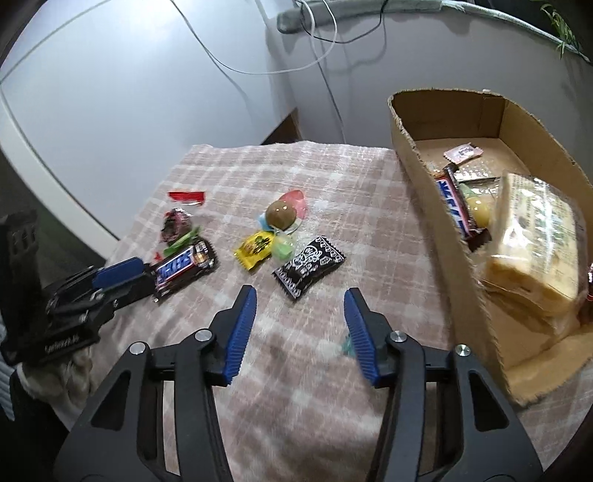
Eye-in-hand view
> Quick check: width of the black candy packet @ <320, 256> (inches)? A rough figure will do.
1
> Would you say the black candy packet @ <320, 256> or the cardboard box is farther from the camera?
cardboard box
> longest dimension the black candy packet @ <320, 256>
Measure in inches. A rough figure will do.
2
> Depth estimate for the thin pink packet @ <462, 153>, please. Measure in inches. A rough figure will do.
7
